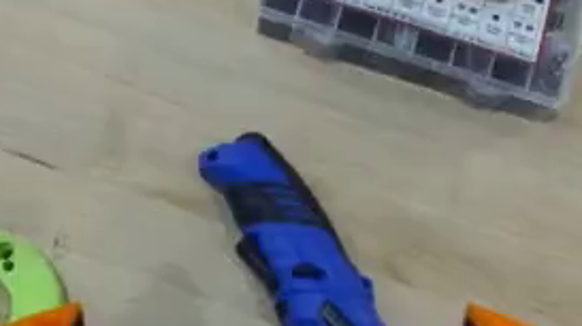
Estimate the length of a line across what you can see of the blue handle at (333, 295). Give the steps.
True size ≈ 4.8 cm
Edges: (284, 324), (365, 277)
Size in the image = √((365 - 284)² + (324 - 277)²) = 94 px
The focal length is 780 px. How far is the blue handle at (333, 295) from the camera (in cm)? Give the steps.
Distance = focal length × true size / size in the image = 780 × 4.8 / 94 = 39.8 cm
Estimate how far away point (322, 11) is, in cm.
45.7
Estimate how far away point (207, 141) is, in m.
0.470
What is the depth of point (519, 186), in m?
0.479
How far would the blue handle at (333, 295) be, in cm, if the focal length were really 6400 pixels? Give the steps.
Distance = focal length × true size / size in the image = 6400 × 4.8 / 94 = 326.8 cm
